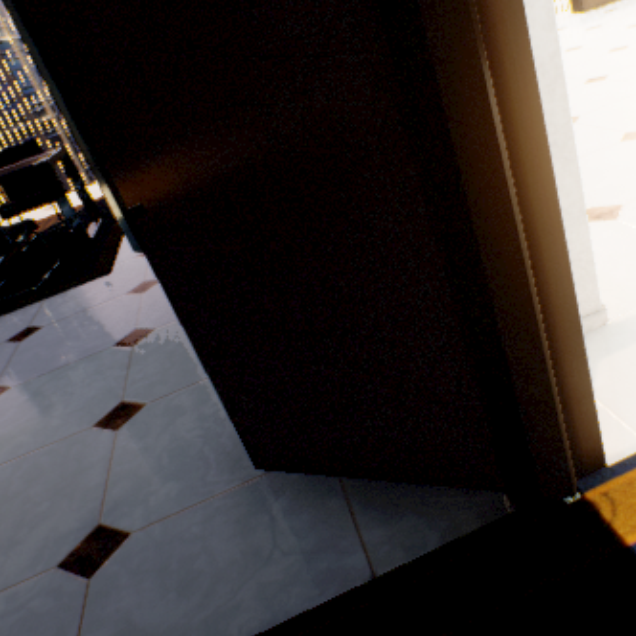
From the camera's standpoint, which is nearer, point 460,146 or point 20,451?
point 460,146

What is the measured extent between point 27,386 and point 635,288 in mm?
2816

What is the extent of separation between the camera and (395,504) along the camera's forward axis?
1.62 m

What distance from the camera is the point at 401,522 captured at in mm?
1567

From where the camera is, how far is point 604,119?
3.77 m

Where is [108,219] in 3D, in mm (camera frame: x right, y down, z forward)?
(-1985, -965, 6121)

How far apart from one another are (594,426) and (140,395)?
1892 mm

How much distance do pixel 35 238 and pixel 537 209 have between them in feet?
20.5

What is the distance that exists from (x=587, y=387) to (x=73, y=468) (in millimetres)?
1851

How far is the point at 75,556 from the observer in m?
1.93

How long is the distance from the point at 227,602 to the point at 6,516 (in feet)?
3.57

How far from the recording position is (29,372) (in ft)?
11.0

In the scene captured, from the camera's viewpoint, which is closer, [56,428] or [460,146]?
[460,146]

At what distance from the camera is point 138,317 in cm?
352

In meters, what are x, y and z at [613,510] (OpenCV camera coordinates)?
(0.68, 0.44, 1.35)

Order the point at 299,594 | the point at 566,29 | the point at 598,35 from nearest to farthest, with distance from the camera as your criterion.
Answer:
the point at 299,594, the point at 598,35, the point at 566,29

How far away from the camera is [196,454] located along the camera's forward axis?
2.16m

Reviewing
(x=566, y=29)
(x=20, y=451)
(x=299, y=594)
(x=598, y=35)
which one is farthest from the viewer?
(x=566, y=29)

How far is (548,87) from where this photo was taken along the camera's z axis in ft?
5.27

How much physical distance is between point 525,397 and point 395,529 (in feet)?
1.65

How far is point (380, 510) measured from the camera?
1.63 metres

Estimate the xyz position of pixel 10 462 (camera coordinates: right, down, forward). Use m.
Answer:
(-1.19, 0.56, 2.58)

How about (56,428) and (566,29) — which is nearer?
(56,428)
